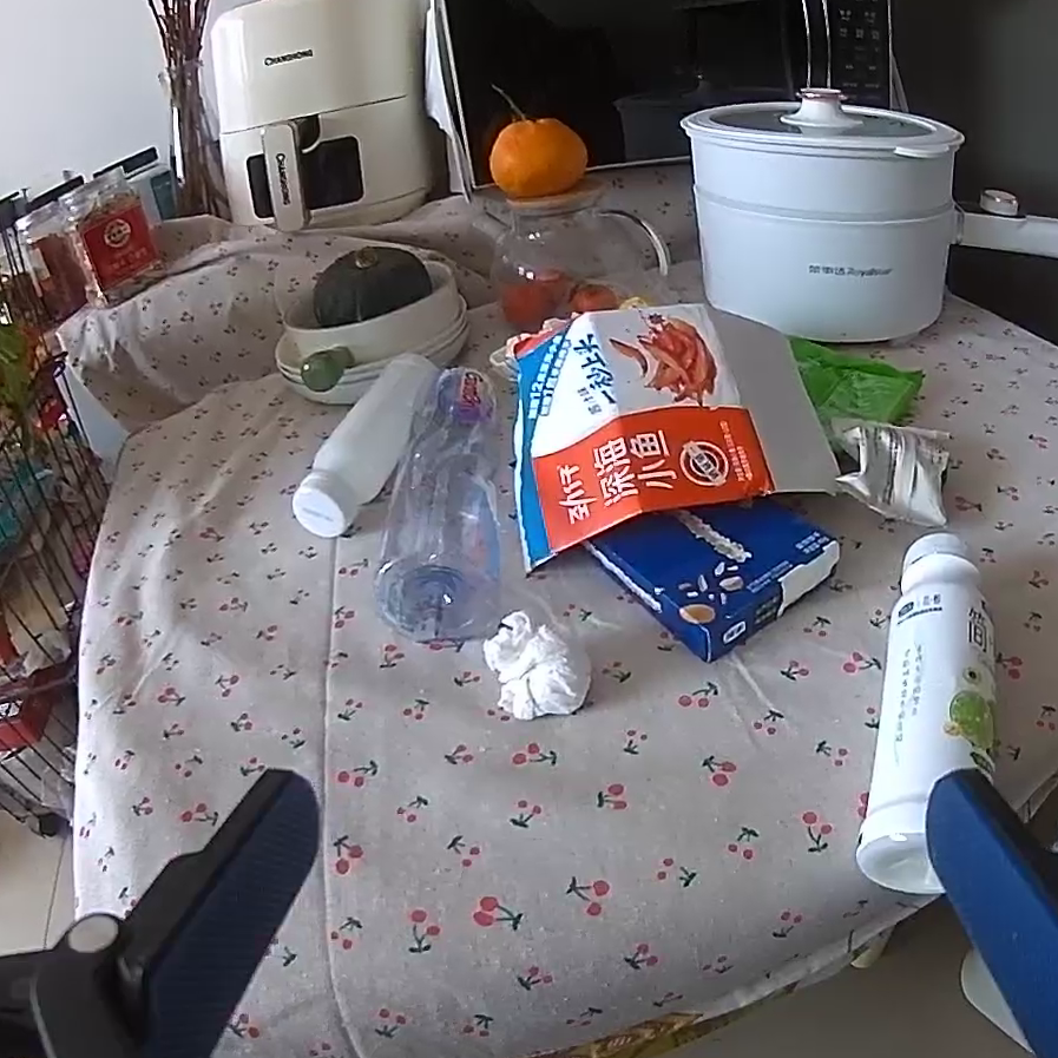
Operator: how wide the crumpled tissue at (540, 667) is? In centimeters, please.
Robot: ~4.9 centimeters
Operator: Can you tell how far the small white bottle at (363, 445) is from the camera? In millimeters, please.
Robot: ~428 millimeters
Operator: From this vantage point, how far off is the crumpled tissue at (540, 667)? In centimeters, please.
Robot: ~30.2 centimeters
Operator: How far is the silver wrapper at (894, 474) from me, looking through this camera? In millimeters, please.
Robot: ~378 millimeters
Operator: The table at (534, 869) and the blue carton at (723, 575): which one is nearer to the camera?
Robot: the table
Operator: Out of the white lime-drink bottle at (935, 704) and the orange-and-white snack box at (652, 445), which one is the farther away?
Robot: the orange-and-white snack box
